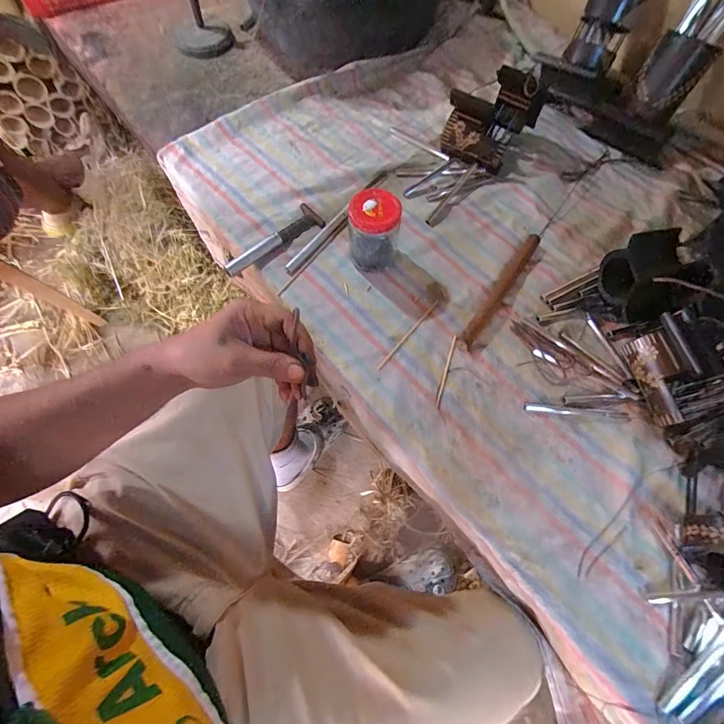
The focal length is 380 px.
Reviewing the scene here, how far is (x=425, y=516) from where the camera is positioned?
2.856 ft

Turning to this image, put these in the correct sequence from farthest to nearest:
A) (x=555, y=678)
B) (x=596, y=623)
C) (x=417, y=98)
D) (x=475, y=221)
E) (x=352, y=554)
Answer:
(x=352, y=554) > (x=417, y=98) > (x=475, y=221) > (x=555, y=678) > (x=596, y=623)

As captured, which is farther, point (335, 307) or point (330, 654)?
point (335, 307)

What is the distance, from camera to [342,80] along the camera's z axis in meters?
0.665

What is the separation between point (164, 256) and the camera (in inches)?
38.94

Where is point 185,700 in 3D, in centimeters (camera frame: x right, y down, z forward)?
(-12.7, 24.4, 27.1)

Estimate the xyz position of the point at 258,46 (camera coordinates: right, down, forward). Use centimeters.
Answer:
(-19.8, -60.5, 72.0)

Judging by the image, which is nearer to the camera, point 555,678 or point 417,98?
point 555,678

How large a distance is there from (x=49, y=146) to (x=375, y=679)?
5.550 feet

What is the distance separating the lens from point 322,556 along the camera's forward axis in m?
0.877

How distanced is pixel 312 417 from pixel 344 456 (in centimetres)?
13.3

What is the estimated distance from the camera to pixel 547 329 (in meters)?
0.496

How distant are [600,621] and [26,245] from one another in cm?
159.3

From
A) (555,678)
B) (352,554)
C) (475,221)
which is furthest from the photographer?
(352,554)

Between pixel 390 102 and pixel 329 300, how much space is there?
425 millimetres

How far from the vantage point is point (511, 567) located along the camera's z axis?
0.393 meters

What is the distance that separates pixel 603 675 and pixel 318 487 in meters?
0.663

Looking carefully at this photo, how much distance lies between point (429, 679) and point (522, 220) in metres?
0.596

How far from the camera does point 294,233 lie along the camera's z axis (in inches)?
21.79

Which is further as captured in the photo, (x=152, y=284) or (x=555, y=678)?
(x=152, y=284)

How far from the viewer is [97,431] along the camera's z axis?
1.189ft

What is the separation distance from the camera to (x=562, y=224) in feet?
1.861

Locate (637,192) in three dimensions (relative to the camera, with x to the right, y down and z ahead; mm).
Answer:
(437, -270, 595)
